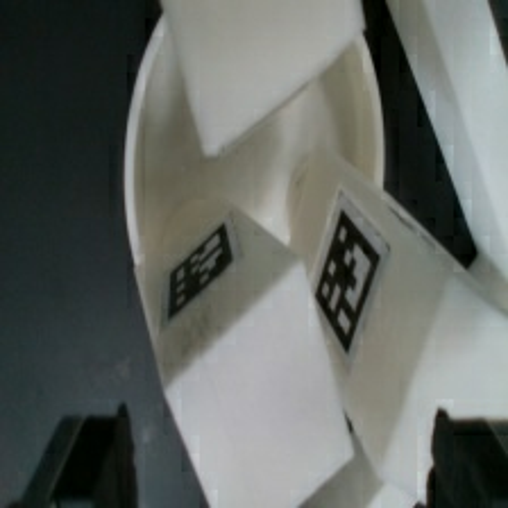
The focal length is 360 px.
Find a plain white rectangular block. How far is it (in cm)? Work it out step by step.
Location: (250, 384)
Opposite edges: (162, 376), (322, 333)
Apparent span = sqrt((322 - 162)^2 + (376 - 333)^2) = 166 px
Actual span ≈ 3.6 cm
Distance from the camera = focal length * actual span / apparent span = 360 * 3.6 / 166 = 7.8 cm
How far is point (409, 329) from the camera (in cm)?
9.1
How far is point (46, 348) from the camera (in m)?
0.17
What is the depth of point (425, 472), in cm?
9.4
